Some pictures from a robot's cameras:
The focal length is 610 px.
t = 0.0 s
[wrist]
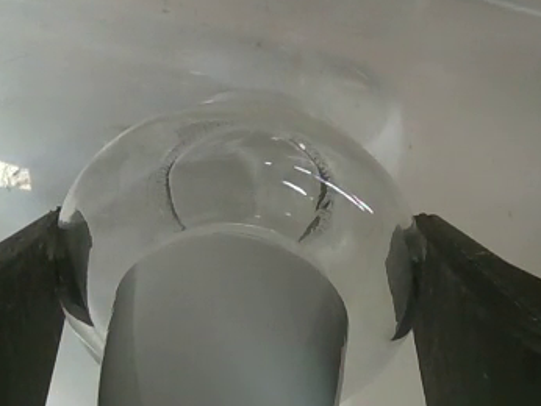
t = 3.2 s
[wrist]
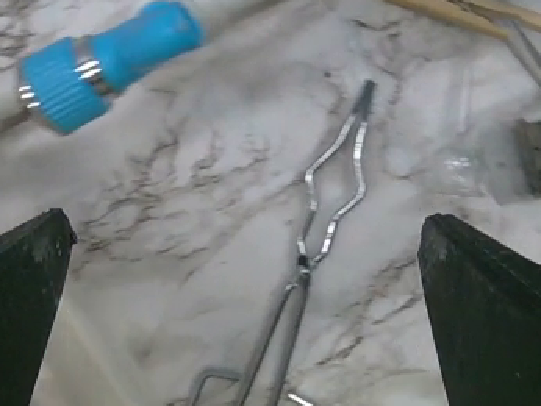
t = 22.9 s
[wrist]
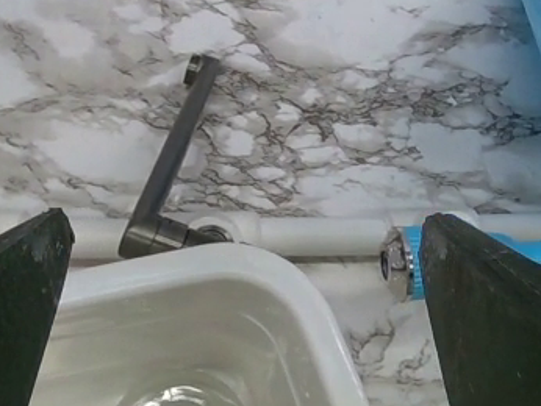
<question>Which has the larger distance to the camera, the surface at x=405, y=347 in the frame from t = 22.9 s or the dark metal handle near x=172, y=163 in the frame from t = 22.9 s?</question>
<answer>The surface at x=405, y=347 in the frame from t = 22.9 s.</answer>
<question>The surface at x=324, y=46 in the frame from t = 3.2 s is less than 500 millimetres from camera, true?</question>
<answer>Yes.</answer>
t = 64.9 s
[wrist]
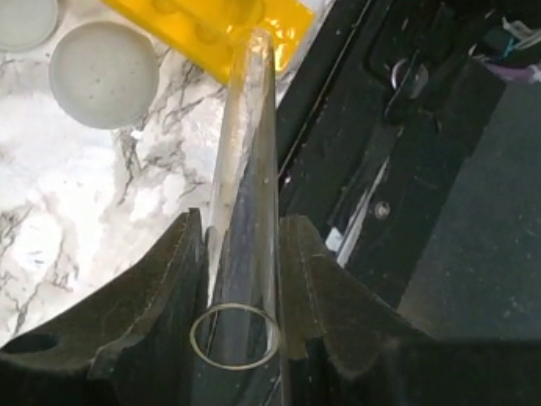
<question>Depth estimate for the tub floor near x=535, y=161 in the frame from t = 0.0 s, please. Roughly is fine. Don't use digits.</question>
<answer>Two hundred twenty-eight millimetres.</answer>
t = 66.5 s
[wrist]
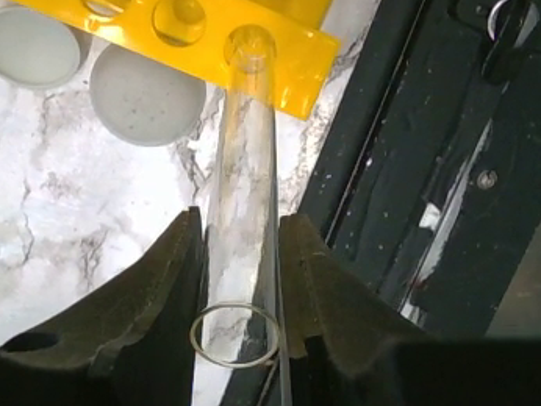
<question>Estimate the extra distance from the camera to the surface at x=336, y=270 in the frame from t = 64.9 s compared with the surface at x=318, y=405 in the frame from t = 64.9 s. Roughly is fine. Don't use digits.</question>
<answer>Fifty-six millimetres.</answer>
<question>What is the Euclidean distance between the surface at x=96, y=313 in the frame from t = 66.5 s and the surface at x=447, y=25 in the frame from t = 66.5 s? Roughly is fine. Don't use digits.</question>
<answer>Three hundred ten millimetres.</answer>
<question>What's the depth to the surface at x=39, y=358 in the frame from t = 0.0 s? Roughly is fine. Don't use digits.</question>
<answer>One hundred twenty-six millimetres.</answer>
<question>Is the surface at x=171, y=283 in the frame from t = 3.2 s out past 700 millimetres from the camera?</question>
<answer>No.</answer>
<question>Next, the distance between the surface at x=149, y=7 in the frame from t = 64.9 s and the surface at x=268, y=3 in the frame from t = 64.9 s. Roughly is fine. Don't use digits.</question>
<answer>Ninety millimetres.</answer>
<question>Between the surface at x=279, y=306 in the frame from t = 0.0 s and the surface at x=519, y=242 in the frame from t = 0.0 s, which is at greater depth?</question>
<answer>The surface at x=519, y=242 in the frame from t = 0.0 s.</answer>
